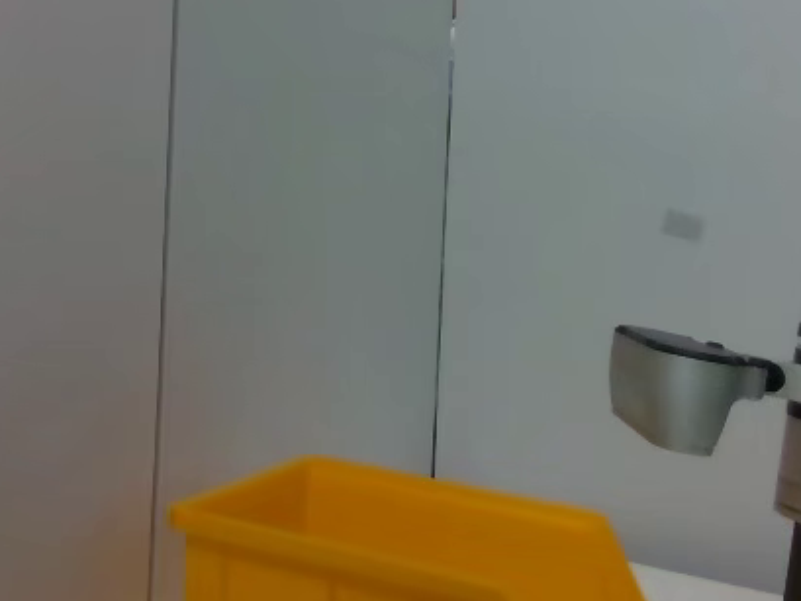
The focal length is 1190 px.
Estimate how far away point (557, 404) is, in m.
1.010
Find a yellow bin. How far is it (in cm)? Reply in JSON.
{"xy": [308, 543], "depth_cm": 56.4}
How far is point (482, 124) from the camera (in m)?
1.045
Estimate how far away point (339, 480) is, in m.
0.701
